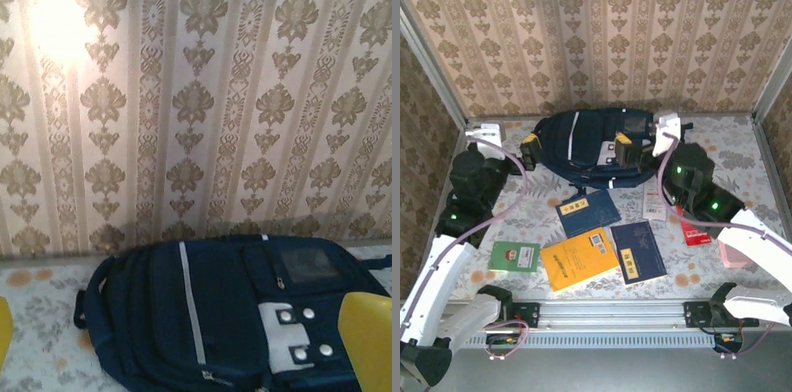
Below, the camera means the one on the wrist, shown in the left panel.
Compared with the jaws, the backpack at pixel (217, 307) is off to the right.
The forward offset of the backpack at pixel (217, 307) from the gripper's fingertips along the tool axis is 0.282 meters.
